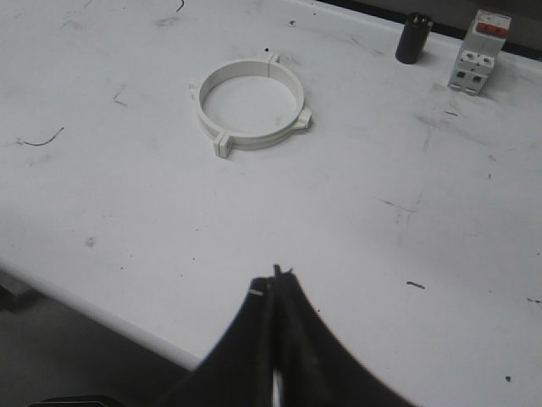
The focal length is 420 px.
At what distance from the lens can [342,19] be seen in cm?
56.2

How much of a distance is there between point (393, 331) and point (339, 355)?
0.291 m

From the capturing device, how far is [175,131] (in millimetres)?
455

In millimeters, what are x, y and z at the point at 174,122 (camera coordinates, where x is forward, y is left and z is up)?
(462, 104, 79)

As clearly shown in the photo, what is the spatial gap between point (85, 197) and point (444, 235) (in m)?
0.343

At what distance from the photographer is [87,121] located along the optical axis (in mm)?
462

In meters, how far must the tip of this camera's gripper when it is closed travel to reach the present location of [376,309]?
0.257

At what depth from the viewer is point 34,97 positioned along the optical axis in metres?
0.480

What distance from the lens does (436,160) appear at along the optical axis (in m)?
0.434

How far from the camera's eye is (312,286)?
360 millimetres

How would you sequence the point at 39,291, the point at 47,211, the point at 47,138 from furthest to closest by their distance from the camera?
the point at 47,138 → the point at 47,211 → the point at 39,291

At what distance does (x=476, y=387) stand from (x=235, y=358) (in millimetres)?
315

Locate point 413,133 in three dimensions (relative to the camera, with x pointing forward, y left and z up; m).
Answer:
(0.454, -0.158, 0.065)

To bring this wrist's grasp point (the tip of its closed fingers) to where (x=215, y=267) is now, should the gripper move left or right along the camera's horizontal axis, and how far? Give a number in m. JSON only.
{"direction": "left", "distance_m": 0.050}

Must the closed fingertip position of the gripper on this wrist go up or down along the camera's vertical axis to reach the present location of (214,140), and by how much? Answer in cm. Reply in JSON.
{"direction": "up", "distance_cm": 8.6}

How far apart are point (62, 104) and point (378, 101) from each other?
14.18 inches

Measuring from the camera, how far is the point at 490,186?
0.417 meters

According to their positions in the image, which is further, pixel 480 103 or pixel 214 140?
pixel 480 103

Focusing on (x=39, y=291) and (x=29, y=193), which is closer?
(x=39, y=291)

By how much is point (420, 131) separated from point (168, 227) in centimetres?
28.5

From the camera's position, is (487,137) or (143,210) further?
(487,137)

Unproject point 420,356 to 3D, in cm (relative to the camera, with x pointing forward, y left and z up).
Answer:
(33.0, -11.9, -12.8)

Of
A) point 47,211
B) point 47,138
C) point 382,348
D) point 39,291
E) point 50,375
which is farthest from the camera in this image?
point 50,375

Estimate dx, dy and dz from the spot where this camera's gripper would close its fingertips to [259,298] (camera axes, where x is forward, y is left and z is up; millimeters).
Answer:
(-18, 5, 7)

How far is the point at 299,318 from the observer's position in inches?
3.47

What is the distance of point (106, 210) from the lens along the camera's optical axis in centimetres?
40.1

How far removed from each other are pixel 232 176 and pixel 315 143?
3.83 inches
